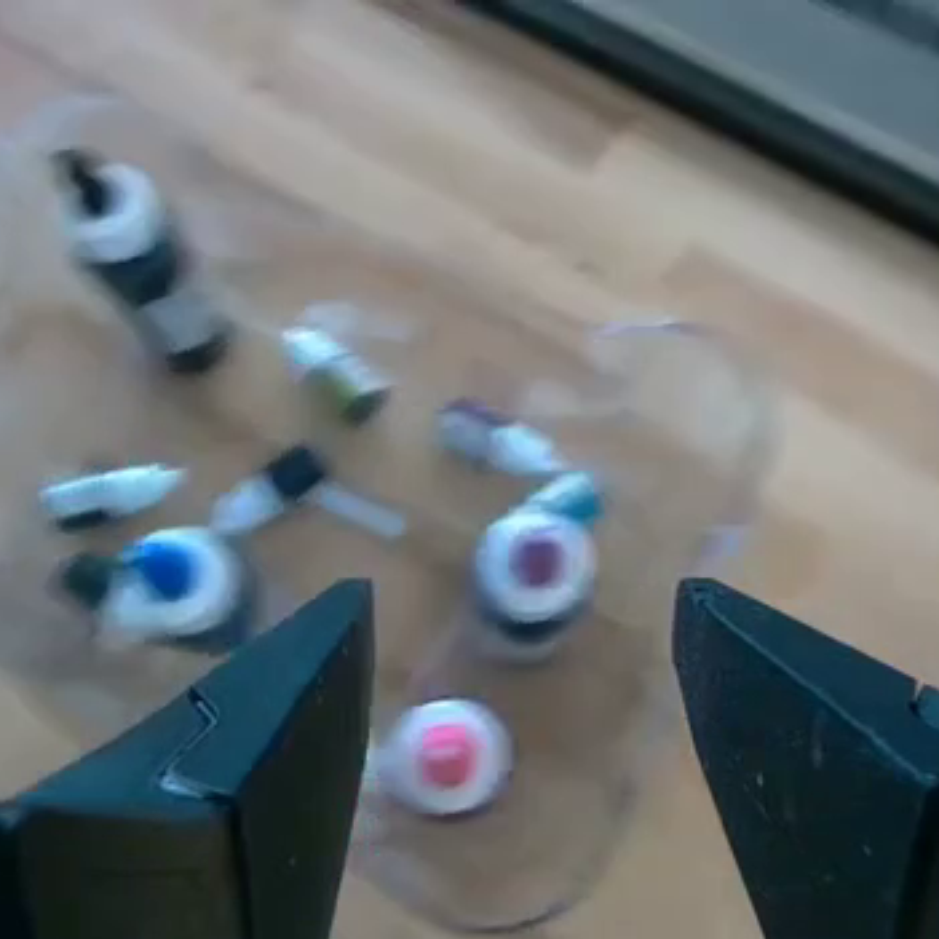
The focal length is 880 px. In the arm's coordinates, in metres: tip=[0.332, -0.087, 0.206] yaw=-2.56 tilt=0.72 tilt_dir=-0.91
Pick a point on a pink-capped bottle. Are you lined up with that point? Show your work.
Pink-capped bottle: pixel (445, 758)
Spot straight below the gripper: (532, 742)
Gap right in the picture ≈ -0.022 m
Gap up in the picture ≈ -0.010 m
Picture right, in the arm's axes = (cos(yaw), sin(yaw)) = (cos(-2.56), sin(-2.56)) = (-0.836, -0.549)
Picture up, in the arm's axes = (-sin(yaw), cos(yaw)) = (0.549, -0.836)
Move = gap right × picture right + gap up × picture up = -0.022 × (-0.836, -0.549) + (-0.010) × (0.549, -0.836) = (0.013, 0.020) m
Goal = tip + move = (0.332, -0.087) + (0.013, 0.020) = (0.345, -0.067) m
Length of the move = √(0.013² + 0.020²) = 0.024 m
Lined up (within 0.02 m)? 0.024 ≥ 0.02, so no
